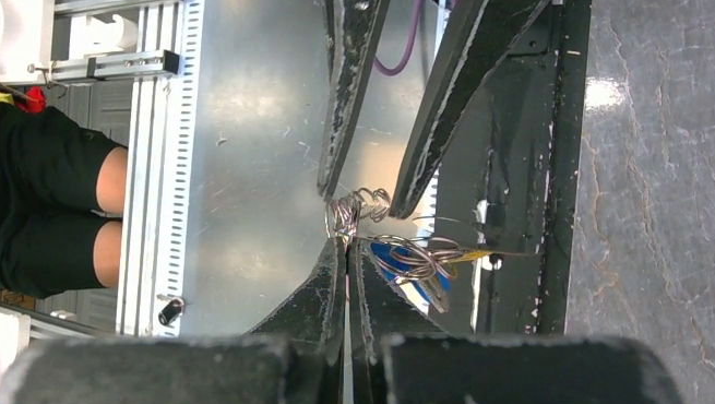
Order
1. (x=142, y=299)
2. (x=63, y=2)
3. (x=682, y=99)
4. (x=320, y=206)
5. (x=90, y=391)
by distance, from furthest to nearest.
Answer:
1. (x=63, y=2)
2. (x=142, y=299)
3. (x=320, y=206)
4. (x=682, y=99)
5. (x=90, y=391)

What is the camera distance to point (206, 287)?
64.7 centimetres

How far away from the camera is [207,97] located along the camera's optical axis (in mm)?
648

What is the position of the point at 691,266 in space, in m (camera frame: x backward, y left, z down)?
(-0.429, -0.305, 0.059)

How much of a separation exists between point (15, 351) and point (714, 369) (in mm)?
921

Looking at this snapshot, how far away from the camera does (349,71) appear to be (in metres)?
0.111

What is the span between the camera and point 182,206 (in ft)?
2.179

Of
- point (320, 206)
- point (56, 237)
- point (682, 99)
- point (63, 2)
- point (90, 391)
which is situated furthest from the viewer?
point (56, 237)

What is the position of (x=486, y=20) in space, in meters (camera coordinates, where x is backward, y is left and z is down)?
(-0.100, -0.028, -0.039)

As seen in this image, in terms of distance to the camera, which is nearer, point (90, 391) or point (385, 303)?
point (90, 391)

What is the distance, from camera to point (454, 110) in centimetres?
11.3

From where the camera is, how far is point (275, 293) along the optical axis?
1.976 feet

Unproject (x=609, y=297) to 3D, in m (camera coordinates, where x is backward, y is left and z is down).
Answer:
(-0.455, -0.243, 0.092)

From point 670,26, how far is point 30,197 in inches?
41.38

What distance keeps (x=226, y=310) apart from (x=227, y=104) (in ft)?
0.914

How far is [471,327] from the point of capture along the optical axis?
0.502 m

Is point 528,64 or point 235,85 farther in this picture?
point 235,85

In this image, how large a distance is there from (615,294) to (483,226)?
13.9cm

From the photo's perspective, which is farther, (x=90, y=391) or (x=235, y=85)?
(x=235, y=85)

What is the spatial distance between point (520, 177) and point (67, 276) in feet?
2.754

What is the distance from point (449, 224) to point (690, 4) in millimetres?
305

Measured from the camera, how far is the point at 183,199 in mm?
663

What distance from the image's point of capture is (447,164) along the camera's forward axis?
51.5 centimetres
